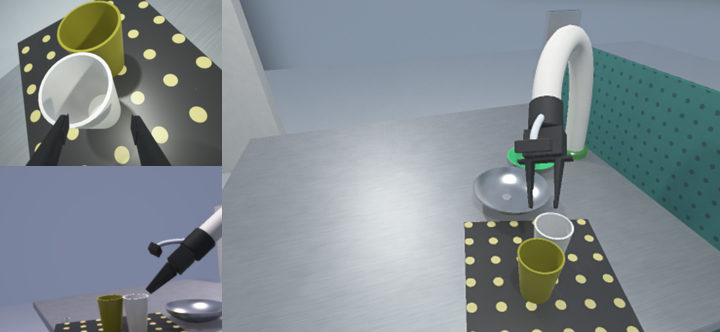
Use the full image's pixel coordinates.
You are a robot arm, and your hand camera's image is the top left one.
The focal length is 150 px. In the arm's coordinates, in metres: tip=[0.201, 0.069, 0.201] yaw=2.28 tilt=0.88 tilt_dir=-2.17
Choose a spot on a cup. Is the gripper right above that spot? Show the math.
Cup: pixel (80, 93)
Spot straight below the gripper: (124, 134)
Gap right in the picture: about -0.049 m
Gap up in the picture: about 0.047 m
Picture right, in the arm's axes = (cos(yaw), sin(yaw)) = (cos(2.28), sin(2.28)) = (-0.651, 0.759)
Picture up, in the arm's axes = (-sin(yaw), cos(yaw)) = (-0.759, -0.651)
Move = gap right * picture right + gap up * picture up = -0.049 * (-0.651, 0.759) + 0.047 * (-0.759, -0.651) = (-0.004, -0.068) m
Goal = tip + move = (0.201, 0.069) + (-0.004, -0.068) = (0.197, 0.001) m
Distance to move = sqrt((-0.004)^2 + (-0.068)^2) = 0.068 m
Lined up (within 0.02 m)? 0.068 >= 0.02, so no
